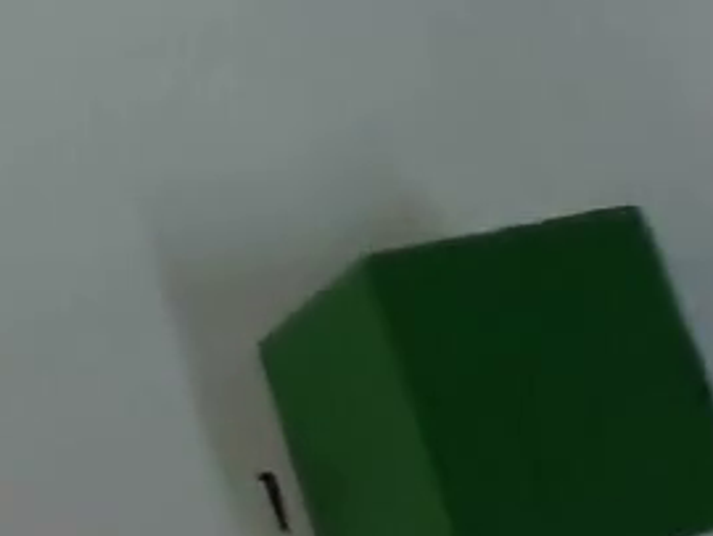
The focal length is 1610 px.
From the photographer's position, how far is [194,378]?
0.268 metres

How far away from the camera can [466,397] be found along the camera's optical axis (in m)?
0.228

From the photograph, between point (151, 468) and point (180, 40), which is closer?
point (151, 468)

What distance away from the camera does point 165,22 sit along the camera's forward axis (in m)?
0.288

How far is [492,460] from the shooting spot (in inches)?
8.89

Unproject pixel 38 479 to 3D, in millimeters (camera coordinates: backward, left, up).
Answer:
(-252, 50, -33)

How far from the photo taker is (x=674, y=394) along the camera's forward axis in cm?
24.0

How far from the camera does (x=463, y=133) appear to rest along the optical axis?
303mm

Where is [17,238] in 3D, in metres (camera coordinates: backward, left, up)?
(-0.264, 0.056, 0.005)

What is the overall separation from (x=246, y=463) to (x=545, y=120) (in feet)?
0.303

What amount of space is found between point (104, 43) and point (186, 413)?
68 millimetres

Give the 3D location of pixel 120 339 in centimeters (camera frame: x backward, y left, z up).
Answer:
(-26.5, 3.9, -1.2)

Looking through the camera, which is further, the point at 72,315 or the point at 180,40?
the point at 180,40

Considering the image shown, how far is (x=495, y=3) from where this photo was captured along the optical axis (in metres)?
0.316

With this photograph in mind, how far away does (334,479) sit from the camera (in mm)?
256

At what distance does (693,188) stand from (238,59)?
9.3cm

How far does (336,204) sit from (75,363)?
5.7 cm

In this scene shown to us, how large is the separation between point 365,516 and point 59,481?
0.161ft

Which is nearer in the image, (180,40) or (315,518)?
(315,518)

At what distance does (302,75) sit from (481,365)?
0.280 ft

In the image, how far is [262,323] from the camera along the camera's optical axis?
276 millimetres
